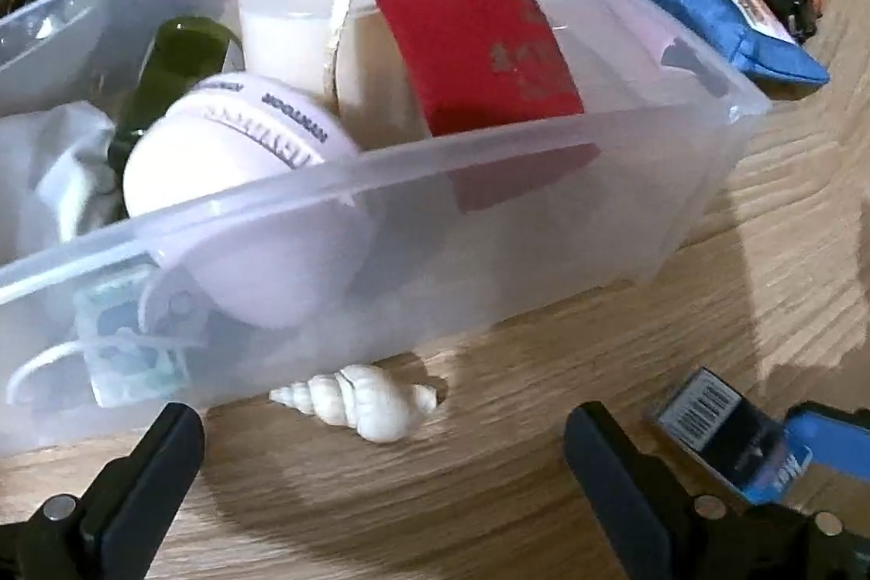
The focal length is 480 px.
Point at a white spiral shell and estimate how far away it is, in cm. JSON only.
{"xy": [362, 399], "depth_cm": 11.1}
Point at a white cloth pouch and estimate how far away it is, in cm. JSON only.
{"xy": [5, 190], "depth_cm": 11.4}
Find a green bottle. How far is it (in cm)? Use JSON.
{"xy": [190, 50], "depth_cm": 13.9}
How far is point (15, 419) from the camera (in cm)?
9.3
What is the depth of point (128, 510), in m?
0.068
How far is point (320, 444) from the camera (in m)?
0.116
